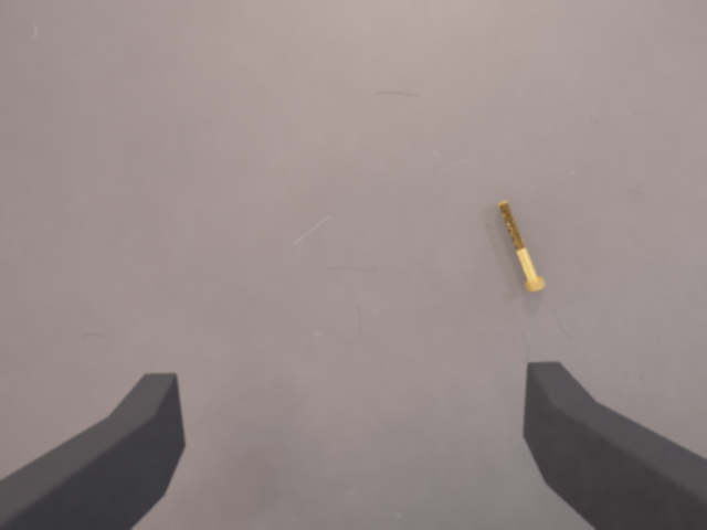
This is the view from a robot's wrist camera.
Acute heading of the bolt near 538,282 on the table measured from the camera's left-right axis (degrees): 66
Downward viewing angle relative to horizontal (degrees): 72
